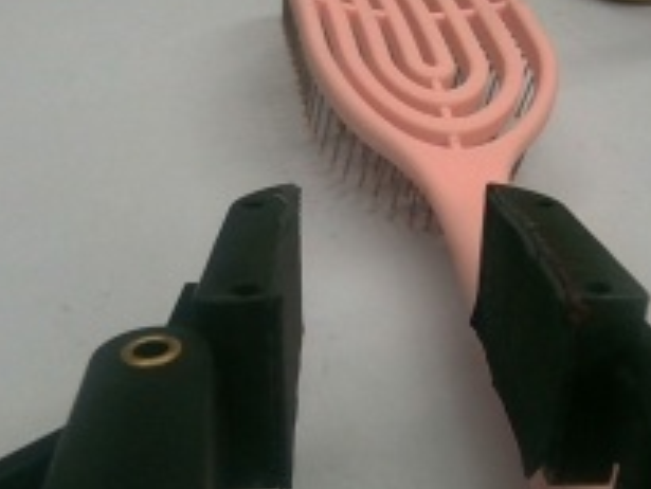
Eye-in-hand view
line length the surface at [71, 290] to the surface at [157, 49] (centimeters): 11.3
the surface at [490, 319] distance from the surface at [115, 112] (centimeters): 15.6
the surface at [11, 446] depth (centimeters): 14.3
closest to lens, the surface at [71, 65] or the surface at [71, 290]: surface at [71, 290]
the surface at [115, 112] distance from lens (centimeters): 22.4
